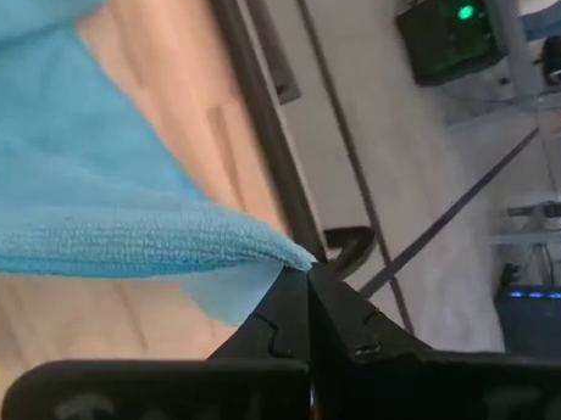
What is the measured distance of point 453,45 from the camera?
235.7cm

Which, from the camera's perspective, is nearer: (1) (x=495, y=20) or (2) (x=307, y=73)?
(2) (x=307, y=73)

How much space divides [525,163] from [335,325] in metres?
4.448

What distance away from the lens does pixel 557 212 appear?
3157 millimetres

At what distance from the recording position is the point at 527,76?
2372 millimetres

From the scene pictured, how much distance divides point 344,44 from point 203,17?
1.860 m

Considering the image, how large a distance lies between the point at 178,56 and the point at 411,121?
2.304m

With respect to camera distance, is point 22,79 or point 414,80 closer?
point 22,79

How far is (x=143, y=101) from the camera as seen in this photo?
0.303 meters

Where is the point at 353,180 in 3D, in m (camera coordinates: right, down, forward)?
(0.345, -0.141, 1.920)

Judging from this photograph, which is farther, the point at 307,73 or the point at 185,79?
the point at 307,73

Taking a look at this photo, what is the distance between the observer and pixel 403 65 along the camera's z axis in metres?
2.457

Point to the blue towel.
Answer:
(287, 252)

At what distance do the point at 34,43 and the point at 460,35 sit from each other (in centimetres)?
256.6

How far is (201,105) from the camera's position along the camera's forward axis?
0.342 meters

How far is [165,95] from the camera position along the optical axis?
317mm

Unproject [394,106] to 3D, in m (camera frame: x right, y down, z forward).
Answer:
(0.653, -0.597, 2.305)

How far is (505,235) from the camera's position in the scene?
9.876 ft
